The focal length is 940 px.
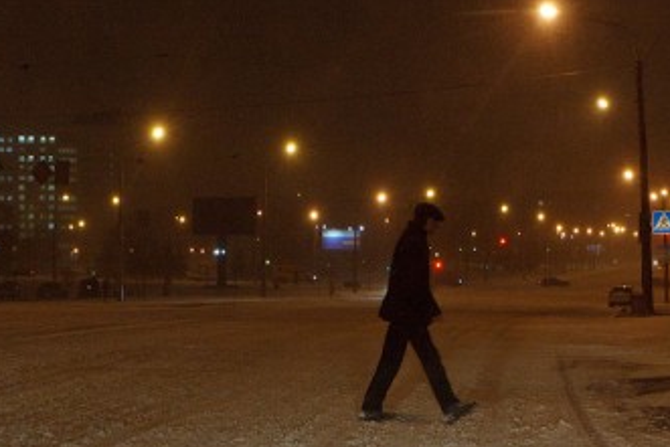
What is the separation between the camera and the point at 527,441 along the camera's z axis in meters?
7.78

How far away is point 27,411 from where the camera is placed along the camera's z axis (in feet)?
30.4

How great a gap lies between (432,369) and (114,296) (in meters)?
49.9

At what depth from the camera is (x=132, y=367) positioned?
13.0 meters

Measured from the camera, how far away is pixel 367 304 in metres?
40.5

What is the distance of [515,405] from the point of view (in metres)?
9.77

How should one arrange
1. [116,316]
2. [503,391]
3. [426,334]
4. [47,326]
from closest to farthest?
[426,334] → [503,391] → [47,326] → [116,316]

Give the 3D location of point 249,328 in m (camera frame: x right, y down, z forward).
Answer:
(-1.88, 2.33, 20.70)

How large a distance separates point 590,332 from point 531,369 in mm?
8007

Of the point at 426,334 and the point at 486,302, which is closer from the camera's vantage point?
the point at 426,334

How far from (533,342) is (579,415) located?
9005mm

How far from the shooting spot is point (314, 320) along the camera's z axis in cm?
2511

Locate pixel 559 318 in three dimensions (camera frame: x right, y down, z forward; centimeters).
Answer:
(678, 288, 2801)

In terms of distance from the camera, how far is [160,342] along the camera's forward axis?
55.0 ft

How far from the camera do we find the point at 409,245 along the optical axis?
8.35 metres

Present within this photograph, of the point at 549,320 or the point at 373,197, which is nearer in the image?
the point at 549,320

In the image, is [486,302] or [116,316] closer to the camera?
[116,316]

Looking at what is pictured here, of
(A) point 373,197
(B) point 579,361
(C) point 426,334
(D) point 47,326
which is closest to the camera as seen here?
(C) point 426,334

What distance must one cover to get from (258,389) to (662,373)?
552 centimetres

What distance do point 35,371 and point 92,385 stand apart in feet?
5.38

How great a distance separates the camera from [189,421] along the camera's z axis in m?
8.75

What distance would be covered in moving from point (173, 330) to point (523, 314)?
50.3 ft

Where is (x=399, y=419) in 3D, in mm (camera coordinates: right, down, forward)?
(614, 1864, 8804)
